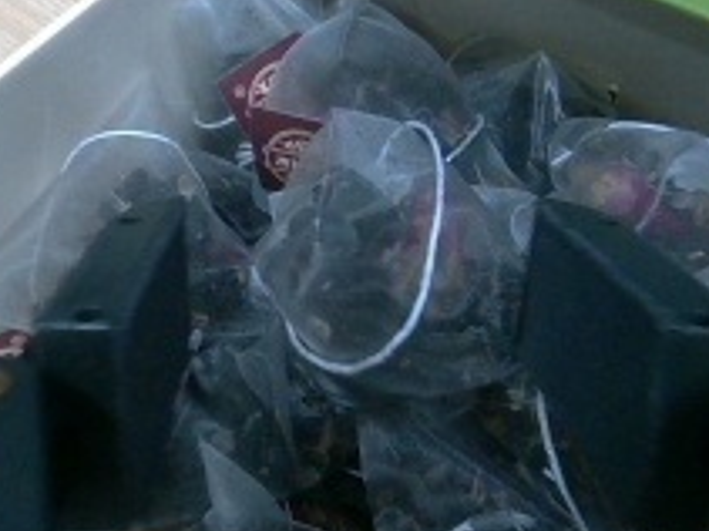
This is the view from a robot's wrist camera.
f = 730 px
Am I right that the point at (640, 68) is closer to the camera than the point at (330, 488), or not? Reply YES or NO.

NO

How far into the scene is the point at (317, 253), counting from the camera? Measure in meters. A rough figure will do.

about 0.10 metres

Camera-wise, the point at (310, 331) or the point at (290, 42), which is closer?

the point at (310, 331)

